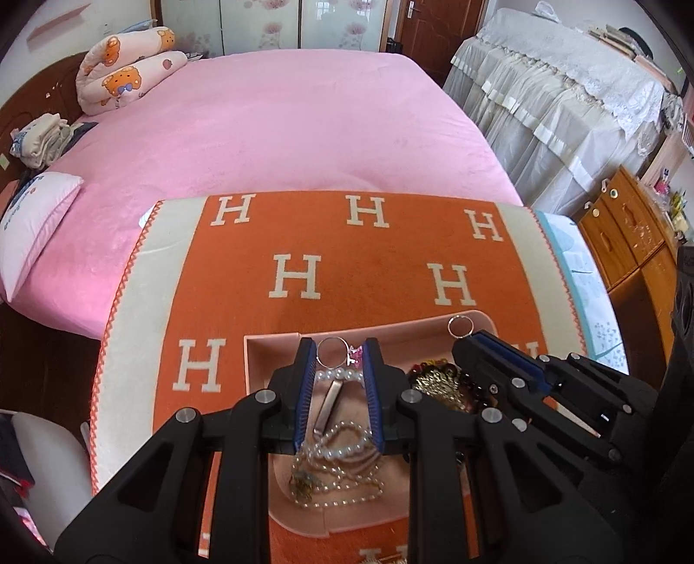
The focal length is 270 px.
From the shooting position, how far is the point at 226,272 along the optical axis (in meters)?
0.232

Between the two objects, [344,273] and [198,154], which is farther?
[198,154]

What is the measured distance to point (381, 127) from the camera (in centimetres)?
63.2

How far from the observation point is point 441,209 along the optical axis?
296 mm

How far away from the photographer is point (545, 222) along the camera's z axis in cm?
31.2

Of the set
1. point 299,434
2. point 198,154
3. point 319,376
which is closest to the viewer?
point 299,434

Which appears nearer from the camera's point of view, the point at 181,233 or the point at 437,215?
the point at 181,233

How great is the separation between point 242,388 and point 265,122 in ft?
2.204

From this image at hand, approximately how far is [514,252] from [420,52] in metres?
3.092

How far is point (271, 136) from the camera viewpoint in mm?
578

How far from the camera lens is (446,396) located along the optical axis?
164mm

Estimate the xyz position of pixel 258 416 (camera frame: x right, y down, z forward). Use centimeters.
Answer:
(-2.4, 4.2, 6.7)

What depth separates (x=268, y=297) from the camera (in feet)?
0.729

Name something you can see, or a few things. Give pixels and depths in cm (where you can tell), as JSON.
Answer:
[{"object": "pink-stoned ring", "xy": [333, 352]}, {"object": "pink tray", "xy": [256, 360], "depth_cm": 16.0}]

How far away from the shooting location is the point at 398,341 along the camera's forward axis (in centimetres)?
19.6

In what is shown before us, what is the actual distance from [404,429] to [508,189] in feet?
2.189

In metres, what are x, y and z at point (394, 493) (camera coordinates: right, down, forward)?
(0.039, 0.160, 0.141)

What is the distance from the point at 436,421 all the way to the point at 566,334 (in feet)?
0.914
